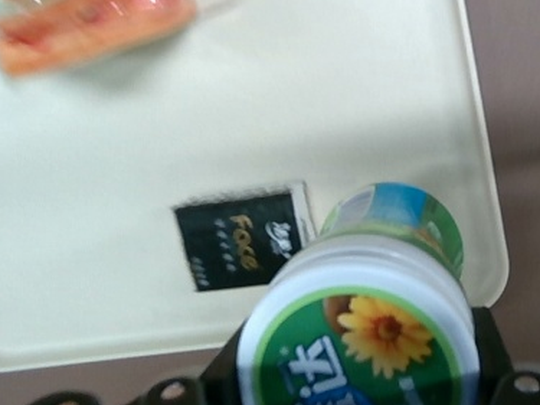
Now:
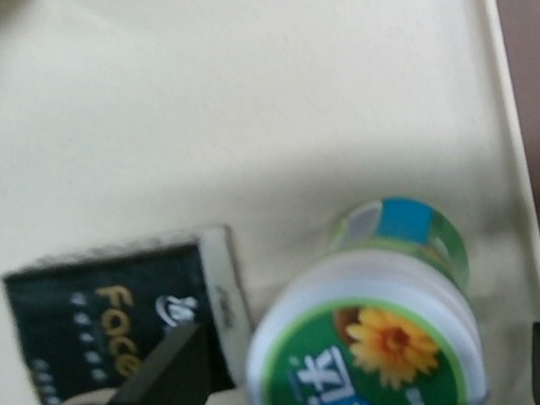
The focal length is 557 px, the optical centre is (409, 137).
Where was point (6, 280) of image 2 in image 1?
[174, 210]
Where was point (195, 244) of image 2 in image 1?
[288, 192]
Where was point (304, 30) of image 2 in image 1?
[354, 61]
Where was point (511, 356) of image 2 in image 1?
[480, 266]
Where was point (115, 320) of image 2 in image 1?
[242, 236]
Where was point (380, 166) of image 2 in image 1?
[400, 146]
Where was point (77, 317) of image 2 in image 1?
[218, 233]
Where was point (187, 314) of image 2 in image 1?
[284, 233]
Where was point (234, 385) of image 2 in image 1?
hidden
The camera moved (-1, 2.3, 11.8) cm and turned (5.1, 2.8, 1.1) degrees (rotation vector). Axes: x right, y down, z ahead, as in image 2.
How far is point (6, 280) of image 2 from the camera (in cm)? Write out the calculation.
In image 1: (174, 210)
Lens distortion: too large to triangulate
Depth ≈ 19.0 cm
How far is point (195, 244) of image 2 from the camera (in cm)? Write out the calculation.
In image 1: (288, 192)
Lens distortion: small
Corrected for the turn = (288, 192) rotated by (-5.1, -2.8, -1.1) degrees = (259, 246)
Parallax in x = 259 − 195 = 64 px
Pixels from centre = 259 − 409 = -150 px
Depth = (focal length × move right − pixels from centre × move ahead) / parallax = (557 × (-1) − (-150) × 11.8) / 64 = (-557 − (-1770)) / 64 = 1213 / 64 = 19.0 cm
